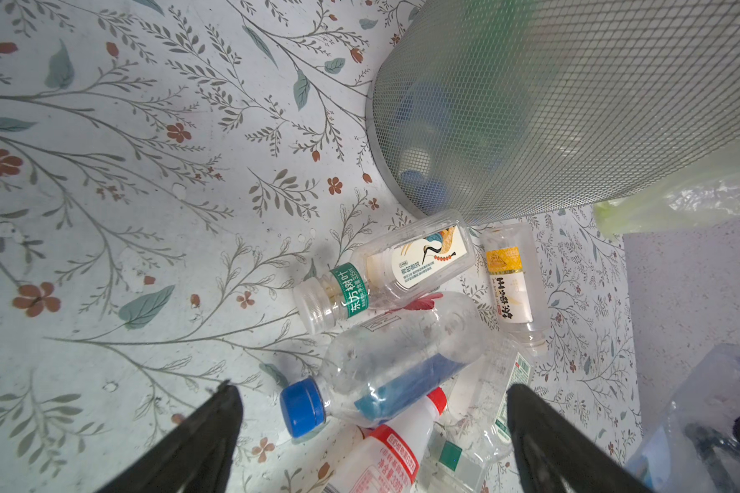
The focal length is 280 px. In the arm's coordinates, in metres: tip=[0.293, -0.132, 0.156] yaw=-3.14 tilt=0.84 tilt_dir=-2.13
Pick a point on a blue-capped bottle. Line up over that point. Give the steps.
Blue-capped bottle: at (391, 358)
Going straight down, the gripper lands at: (274, 348)
Gap right in the picture ≈ 0.068 m
Gap up in the picture ≈ -0.005 m
Picture right, in the arm's axes = (cos(yaw), sin(yaw)) = (cos(-3.14), sin(-3.14)) = (-1.000, -0.002)
Picture up, in the arm's axes = (-sin(yaw), cos(yaw)) = (0.002, -1.000)
Move = gap right · picture right + gap up · picture up = 0.068 · (-1.000, -0.002) + (-0.005) · (0.002, -1.000) = (-0.068, 0.005) m
Target = tip + move = (0.293, -0.132) + (-0.068, 0.005) = (0.225, -0.127) m
Length of the move = √((-0.068)² + 0.005²) = 0.068 m
Lined up before moving (within 0.02 m)? 0.068 ≥ 0.02, so no
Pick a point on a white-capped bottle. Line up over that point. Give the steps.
White-capped bottle: at (405, 262)
Going straight down, the gripper lands at: (274, 348)
Gap right in the picture ≈ 0.085 m
Gap up in the picture ≈ 0.062 m
Picture right, in the arm's axes = (cos(yaw), sin(yaw)) = (cos(-3.14), sin(-3.14)) = (-1.000, -0.002)
Picture up, in the arm's axes = (-sin(yaw), cos(yaw)) = (0.002, -1.000)
Move = gap right · picture right + gap up · picture up = 0.085 · (-1.000, -0.002) + 0.062 · (0.002, -1.000) = (-0.085, -0.062) m
Target = tip + move = (0.293, -0.132) + (-0.085, -0.062) = (0.208, -0.194) m
Length of the move = √((-0.085)² + (-0.062)²) = 0.105 m
Lined up before moving (within 0.02 m)? 0.105 ≥ 0.02, so no
